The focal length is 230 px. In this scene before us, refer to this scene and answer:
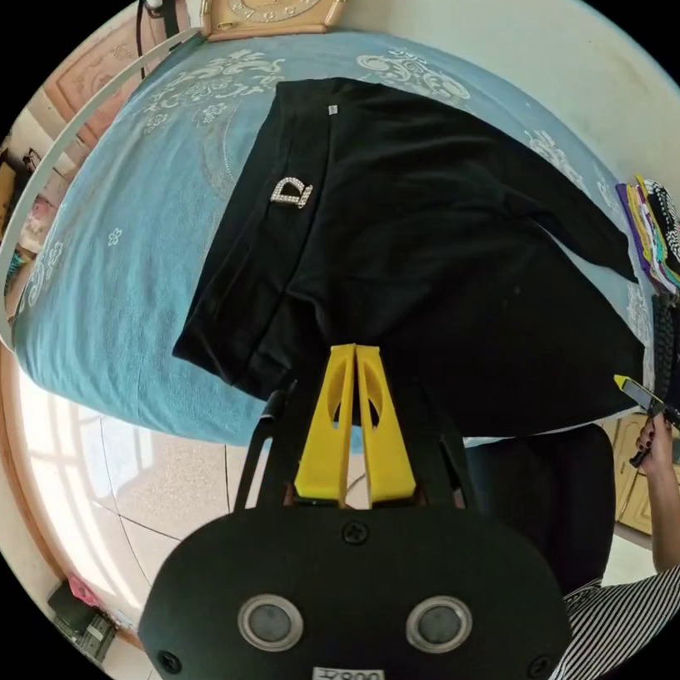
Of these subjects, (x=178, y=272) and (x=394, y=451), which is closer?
(x=394, y=451)

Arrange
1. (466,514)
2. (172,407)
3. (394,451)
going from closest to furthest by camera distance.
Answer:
(466,514), (394,451), (172,407)

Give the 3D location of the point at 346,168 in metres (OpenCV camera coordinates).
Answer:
(0.003, -0.159, 0.186)

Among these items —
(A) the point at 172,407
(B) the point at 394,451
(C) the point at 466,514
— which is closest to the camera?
(C) the point at 466,514

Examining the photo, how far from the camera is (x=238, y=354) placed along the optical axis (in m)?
0.159

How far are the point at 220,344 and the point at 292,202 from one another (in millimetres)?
129

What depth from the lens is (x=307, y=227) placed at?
0.180 m

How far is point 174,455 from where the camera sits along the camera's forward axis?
559 millimetres

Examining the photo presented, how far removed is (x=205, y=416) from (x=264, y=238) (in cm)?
14.7

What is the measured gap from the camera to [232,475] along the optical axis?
57.5 cm

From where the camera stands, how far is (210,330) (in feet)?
0.512

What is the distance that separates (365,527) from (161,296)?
21.1 cm

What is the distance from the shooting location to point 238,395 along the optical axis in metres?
0.161

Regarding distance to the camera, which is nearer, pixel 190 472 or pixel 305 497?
pixel 305 497

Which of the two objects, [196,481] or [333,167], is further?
[196,481]

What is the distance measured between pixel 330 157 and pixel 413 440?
241 millimetres

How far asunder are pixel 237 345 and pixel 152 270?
0.112 m

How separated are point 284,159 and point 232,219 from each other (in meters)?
0.081

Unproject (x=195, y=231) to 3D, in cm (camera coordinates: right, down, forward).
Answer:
(-12.7, -9.6, 17.2)

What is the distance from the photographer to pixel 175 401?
157 mm

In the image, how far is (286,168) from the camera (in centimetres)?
18.5

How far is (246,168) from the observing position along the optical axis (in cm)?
18.4

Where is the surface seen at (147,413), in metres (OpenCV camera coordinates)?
(-0.166, 0.059, 0.156)
